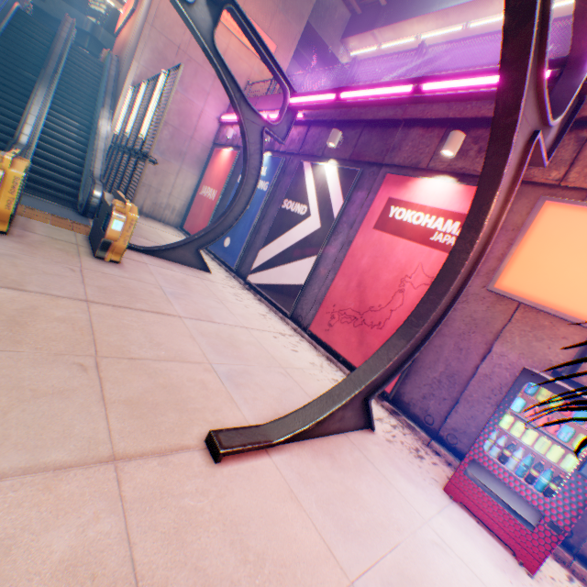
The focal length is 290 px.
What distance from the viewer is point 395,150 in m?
7.12

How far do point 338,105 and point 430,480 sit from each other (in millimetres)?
8185

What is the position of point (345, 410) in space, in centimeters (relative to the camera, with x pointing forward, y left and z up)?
(407, -72, -162)

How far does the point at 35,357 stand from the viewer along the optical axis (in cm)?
300

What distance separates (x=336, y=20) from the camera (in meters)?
16.7

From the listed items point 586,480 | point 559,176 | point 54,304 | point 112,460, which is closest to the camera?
point 112,460

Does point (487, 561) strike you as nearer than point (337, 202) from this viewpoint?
Yes

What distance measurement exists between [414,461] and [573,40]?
6.21m

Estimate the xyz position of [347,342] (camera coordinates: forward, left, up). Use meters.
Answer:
(6.80, -1.24, -1.14)

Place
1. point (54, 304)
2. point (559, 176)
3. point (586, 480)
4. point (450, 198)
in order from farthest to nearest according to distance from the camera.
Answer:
point (450, 198), point (559, 176), point (54, 304), point (586, 480)

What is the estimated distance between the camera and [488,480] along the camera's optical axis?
12.5ft

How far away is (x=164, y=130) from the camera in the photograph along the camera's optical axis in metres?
13.9

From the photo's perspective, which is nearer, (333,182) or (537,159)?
(537,159)

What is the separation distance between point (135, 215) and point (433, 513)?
729 cm

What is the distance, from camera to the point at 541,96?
353 centimetres

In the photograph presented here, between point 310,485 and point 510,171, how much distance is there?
184 inches

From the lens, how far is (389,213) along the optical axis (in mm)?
6750

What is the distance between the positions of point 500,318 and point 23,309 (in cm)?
696

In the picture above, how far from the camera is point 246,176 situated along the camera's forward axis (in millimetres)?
9164

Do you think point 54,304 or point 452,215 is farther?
point 452,215

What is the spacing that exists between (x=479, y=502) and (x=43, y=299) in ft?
21.0

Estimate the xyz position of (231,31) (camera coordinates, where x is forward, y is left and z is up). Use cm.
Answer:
(1372, 289, 1224)

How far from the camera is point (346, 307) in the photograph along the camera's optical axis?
7.03 m
